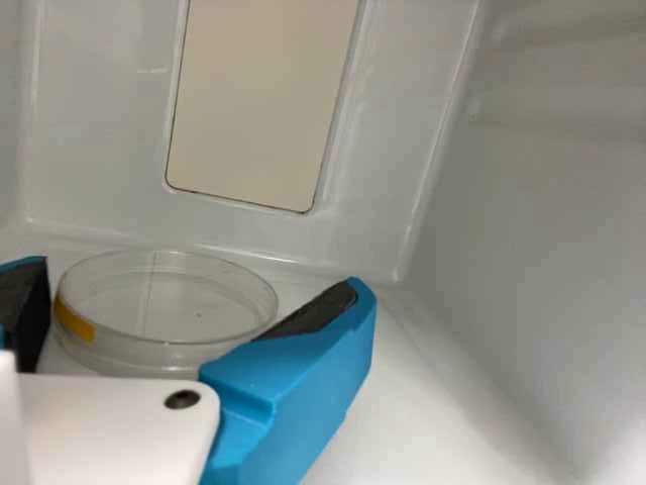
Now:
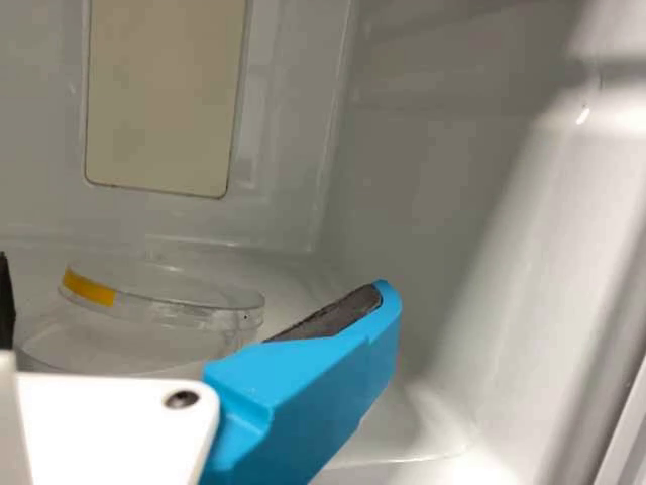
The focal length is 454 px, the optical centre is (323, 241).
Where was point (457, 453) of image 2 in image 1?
out of view
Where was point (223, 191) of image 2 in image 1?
[308, 206]
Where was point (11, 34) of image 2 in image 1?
[99, 16]
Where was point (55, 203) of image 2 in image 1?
[129, 205]
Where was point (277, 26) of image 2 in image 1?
[391, 26]
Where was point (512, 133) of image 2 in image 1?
out of view
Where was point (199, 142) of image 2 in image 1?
[289, 151]
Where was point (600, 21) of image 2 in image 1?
out of view
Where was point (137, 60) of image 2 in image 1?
[234, 55]
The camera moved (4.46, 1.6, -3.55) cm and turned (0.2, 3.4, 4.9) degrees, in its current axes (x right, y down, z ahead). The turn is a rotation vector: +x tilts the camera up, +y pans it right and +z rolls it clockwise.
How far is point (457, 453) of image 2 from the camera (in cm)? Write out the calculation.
Match in image 1: out of view, so can't triangulate
Depth ≈ 16.9 cm
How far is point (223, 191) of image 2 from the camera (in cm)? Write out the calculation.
Match in image 1: (308, 206)
Lens distortion: small
Corrected for the turn = (308, 206) rotated by (-0.2, -3.4, -4.9) degrees = (278, 210)
Shift in x = 278 - 223 = 55 px
Pixels from centre = 278 - 323 = -45 px
Depth = (focal length × move right - pixels from centre × move ahead) / shift = (454 × 4.46 - (-45) × (-3.55)) / 55 = (2024.84 - 159.75) / 55 = 1865.09 / 55 = 33.9 cm
